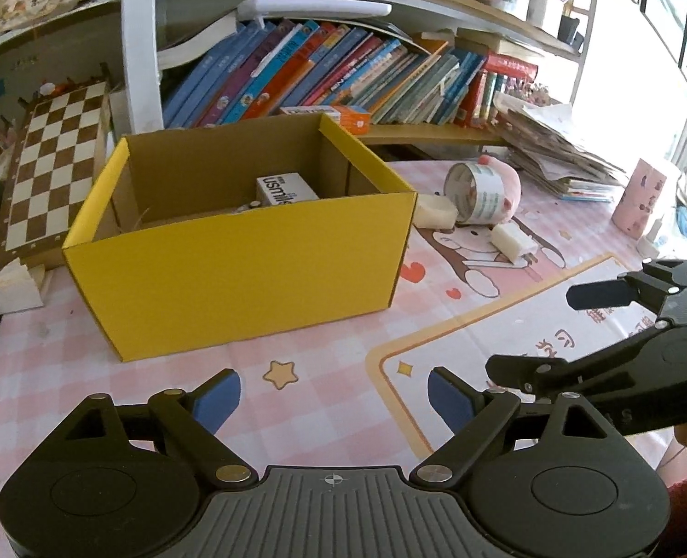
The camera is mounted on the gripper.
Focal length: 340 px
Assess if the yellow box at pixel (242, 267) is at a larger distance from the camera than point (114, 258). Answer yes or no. Yes
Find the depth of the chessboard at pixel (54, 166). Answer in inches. About 11.4 inches
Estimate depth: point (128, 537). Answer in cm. About 3.5 centimeters
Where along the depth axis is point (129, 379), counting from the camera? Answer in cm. About 22.3 centimeters
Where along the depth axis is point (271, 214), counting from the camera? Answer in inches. About 7.9 inches
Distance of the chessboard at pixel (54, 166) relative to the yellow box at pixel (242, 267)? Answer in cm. About 32.5 centimeters
